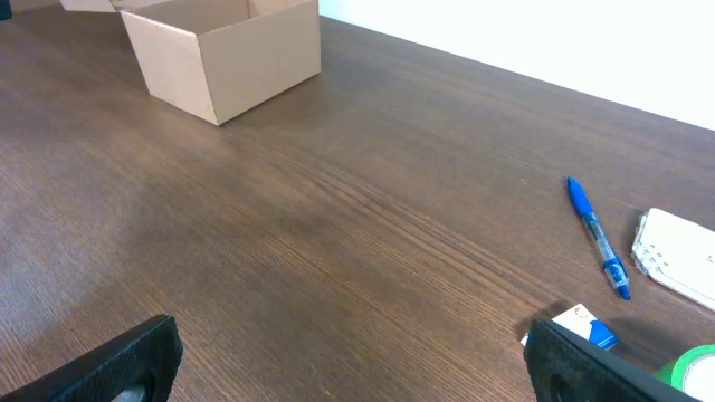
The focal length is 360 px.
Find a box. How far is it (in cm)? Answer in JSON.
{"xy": [227, 50], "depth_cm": 38.7}
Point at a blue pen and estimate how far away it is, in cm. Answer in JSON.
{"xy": [615, 271], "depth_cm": 28.3}
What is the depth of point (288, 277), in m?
0.277
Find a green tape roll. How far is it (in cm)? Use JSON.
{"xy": [686, 374], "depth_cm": 18.6}
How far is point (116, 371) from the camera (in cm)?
7.0
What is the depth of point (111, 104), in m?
0.455
